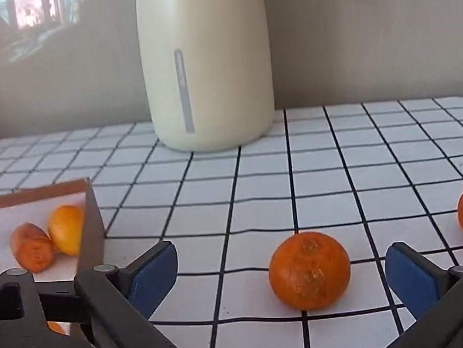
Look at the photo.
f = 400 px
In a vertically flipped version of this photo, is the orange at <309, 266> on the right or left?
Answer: Right.
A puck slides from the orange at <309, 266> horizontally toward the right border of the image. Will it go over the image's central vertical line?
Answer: No.
